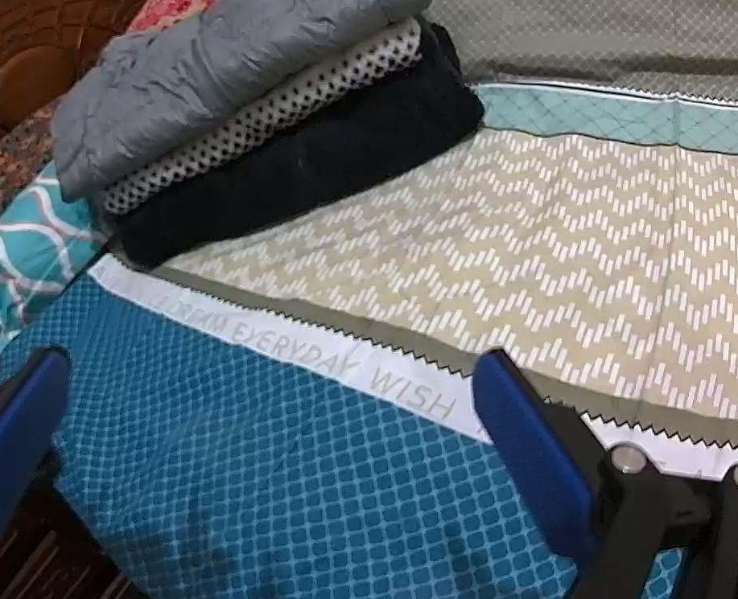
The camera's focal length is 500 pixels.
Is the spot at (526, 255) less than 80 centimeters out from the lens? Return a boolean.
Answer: True
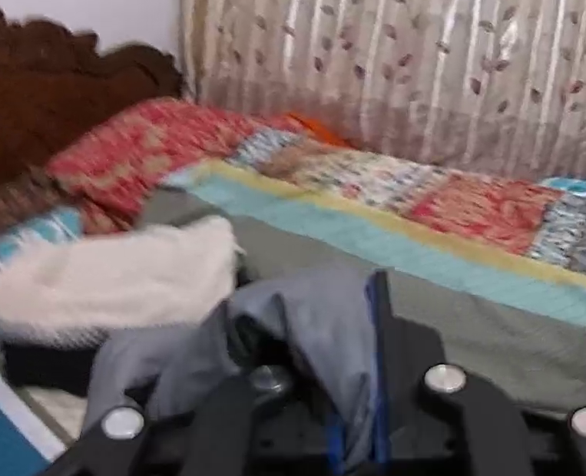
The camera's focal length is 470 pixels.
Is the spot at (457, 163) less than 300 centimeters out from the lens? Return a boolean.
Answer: True
